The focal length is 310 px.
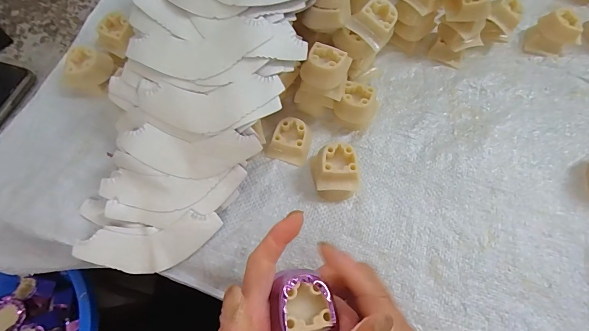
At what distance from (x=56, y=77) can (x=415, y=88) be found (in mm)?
377

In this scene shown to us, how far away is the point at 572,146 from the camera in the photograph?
0.31 meters

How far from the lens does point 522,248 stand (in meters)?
0.27

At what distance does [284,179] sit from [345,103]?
91mm

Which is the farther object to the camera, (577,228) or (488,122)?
(488,122)

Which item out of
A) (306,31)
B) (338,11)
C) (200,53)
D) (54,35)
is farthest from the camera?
(54,35)

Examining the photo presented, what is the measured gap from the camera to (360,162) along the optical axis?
0.30 m

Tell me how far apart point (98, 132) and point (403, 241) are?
0.30 meters

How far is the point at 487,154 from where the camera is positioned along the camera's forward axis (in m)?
0.30

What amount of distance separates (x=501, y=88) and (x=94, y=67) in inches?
16.64

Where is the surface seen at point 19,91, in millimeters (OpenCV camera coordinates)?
(-277, -75, 313)

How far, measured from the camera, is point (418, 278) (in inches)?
10.18

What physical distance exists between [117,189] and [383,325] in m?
0.23

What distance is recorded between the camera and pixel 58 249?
274 mm

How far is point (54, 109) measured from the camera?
0.31 m

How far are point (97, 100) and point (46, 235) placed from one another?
13.1 cm

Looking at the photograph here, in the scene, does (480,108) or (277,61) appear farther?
(480,108)

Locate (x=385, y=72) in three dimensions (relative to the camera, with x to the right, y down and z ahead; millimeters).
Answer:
(100, -102, 342)

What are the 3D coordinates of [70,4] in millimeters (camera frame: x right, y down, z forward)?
(-275, -198, 381)

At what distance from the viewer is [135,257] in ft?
0.83

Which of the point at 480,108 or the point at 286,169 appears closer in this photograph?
the point at 286,169

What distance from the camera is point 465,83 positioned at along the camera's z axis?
33.8 cm

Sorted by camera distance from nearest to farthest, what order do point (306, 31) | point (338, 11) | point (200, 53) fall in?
point (200, 53), point (338, 11), point (306, 31)
